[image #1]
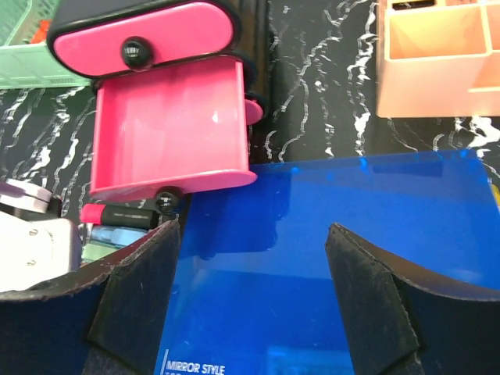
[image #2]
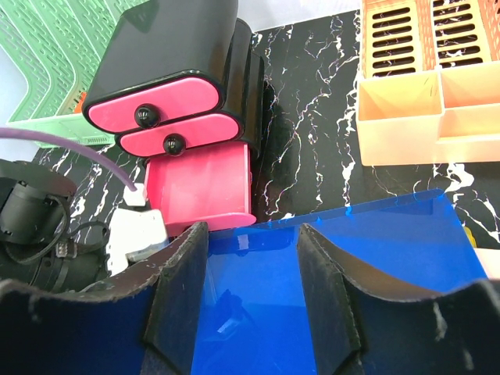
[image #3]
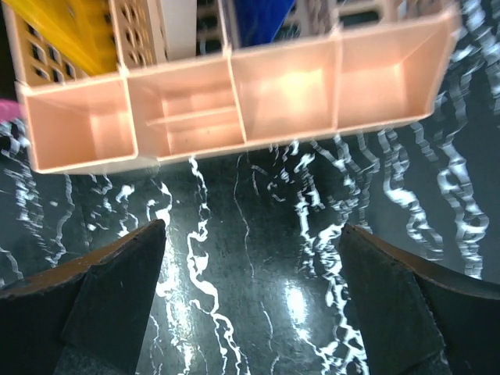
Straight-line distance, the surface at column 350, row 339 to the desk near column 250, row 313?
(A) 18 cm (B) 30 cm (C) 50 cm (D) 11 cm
D
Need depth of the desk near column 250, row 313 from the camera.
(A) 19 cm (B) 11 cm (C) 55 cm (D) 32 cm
D
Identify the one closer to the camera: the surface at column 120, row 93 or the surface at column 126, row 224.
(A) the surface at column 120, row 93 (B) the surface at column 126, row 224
A
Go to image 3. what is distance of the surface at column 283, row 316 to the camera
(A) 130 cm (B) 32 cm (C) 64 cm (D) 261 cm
B
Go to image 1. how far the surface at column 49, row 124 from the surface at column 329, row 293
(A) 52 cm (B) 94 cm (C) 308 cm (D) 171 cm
A
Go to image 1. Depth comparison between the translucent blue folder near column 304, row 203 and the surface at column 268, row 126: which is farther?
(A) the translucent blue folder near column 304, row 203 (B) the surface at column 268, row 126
B
